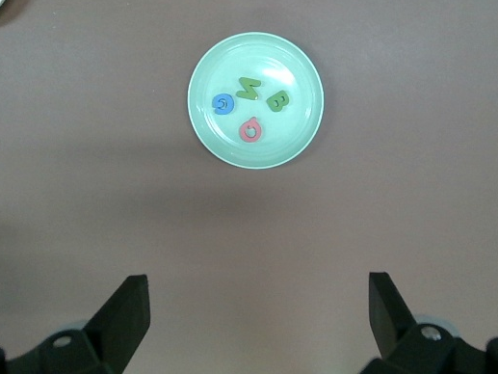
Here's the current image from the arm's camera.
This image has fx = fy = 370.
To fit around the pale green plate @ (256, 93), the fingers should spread 7.8 inches.
